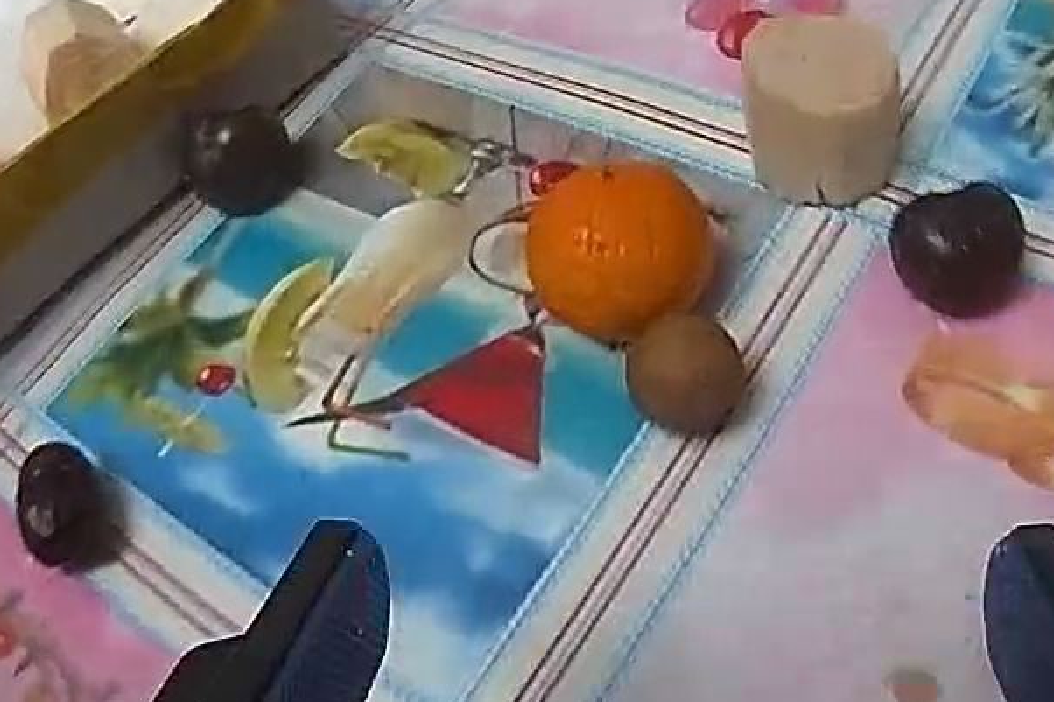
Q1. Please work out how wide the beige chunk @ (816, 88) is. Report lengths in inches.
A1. Approximately 1.2 inches

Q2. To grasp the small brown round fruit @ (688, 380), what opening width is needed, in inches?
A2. Approximately 0.9 inches

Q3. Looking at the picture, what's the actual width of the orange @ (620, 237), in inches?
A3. Approximately 1.4 inches

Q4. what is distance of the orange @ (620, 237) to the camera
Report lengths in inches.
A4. Approximately 7.6 inches

